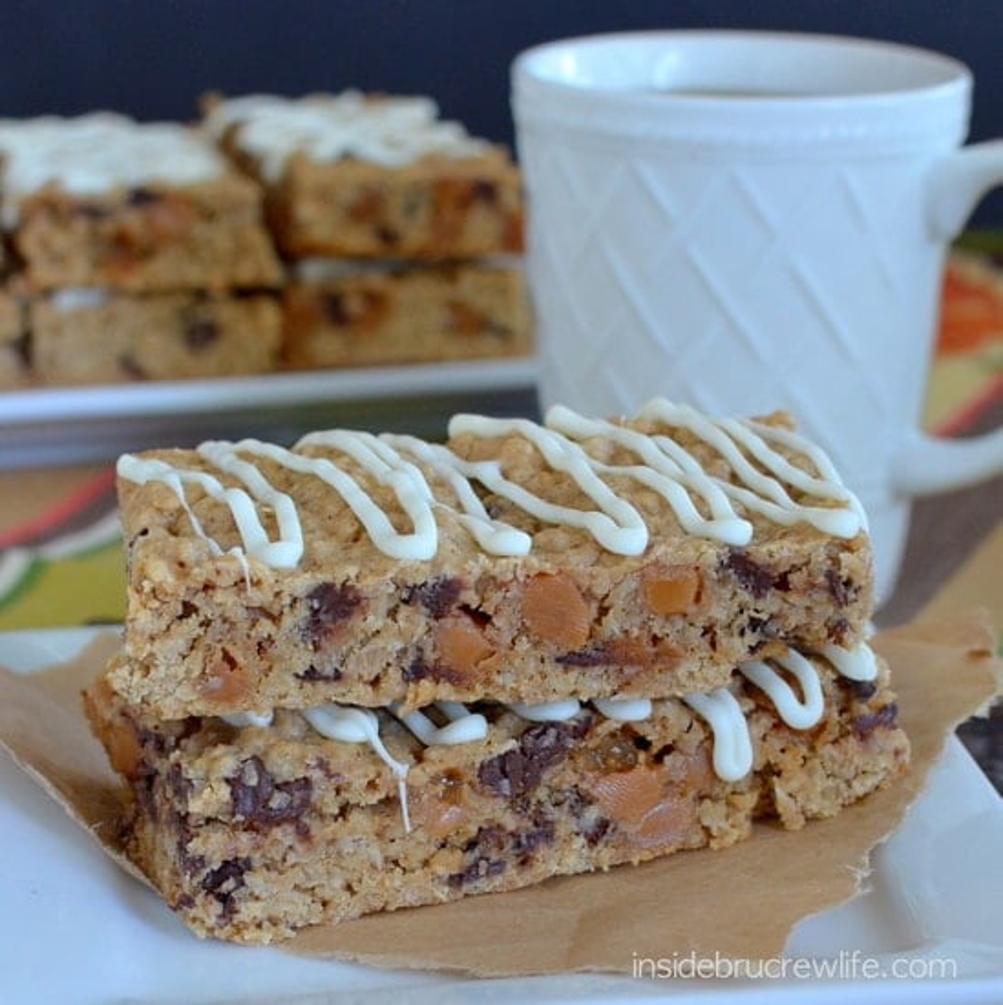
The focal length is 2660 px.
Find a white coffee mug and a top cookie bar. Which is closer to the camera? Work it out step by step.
White coffee mug: at (753, 240), depth ~ 46.9 cm
Top cookie bar: at (483, 565), depth ~ 35.3 cm
Comparison: 35.3 < 46.9
Closer: top cookie bar
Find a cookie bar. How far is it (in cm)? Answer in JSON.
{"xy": [477, 790], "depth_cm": 36.6}
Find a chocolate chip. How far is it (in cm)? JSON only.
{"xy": [530, 757], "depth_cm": 36.7}
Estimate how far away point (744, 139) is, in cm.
46.0
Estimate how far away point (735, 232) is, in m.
0.47
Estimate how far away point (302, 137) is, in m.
0.62
